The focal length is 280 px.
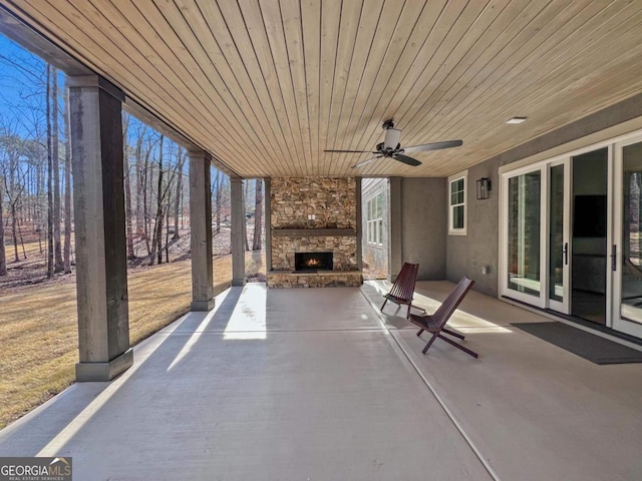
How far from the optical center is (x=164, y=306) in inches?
203

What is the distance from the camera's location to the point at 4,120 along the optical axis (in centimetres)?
574

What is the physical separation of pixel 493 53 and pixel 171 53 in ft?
8.53

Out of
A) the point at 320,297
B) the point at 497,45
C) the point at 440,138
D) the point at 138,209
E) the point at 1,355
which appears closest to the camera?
the point at 497,45

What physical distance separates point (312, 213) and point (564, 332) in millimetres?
5354

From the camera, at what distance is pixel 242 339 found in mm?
3564

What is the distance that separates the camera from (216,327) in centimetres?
403

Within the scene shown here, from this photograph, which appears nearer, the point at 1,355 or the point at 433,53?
the point at 433,53

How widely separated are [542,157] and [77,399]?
21.0 feet

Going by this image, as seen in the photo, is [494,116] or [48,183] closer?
[494,116]

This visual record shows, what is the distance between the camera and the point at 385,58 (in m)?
2.32

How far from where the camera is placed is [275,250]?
23.7 ft

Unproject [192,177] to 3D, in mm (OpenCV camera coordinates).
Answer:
(-2166, -1053, 4648)

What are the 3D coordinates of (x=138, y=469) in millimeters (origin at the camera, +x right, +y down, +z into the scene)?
(-1048, 1319, 1592)

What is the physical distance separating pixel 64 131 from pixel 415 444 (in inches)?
360

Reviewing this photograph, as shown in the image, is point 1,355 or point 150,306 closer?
point 1,355

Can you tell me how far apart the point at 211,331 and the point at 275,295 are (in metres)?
2.28

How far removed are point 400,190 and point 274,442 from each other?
256 inches

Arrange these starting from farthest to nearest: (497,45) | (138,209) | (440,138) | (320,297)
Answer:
(138,209)
(320,297)
(440,138)
(497,45)

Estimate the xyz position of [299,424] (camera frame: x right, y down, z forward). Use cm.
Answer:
(-15, 130, 196)

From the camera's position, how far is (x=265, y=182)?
7.14m

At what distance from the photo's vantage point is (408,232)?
23.9 feet

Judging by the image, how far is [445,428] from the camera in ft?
6.22
